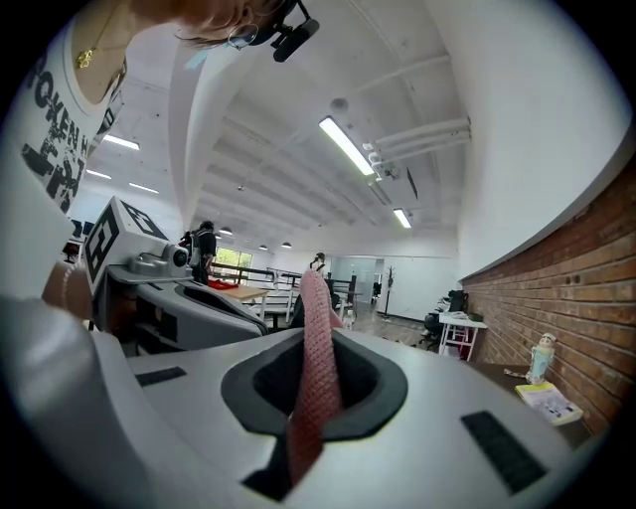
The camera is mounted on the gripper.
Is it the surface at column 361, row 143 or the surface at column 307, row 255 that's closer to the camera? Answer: The surface at column 361, row 143.
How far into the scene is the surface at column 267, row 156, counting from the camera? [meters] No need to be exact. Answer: 2.9 metres.
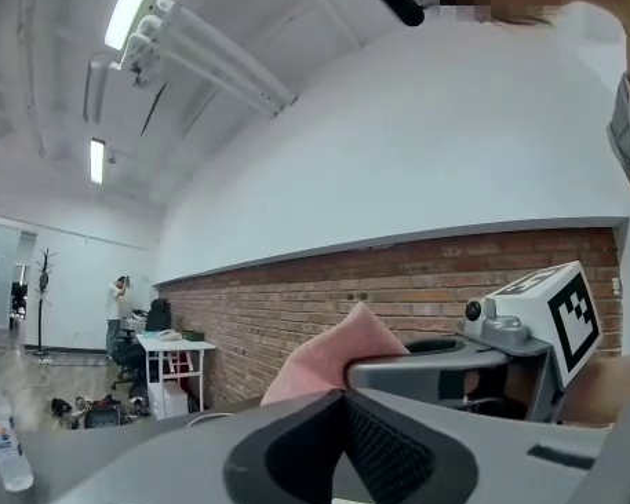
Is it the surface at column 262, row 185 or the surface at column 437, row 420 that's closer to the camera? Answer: The surface at column 437, row 420.
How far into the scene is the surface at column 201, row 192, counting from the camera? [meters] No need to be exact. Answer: 2.6 metres.
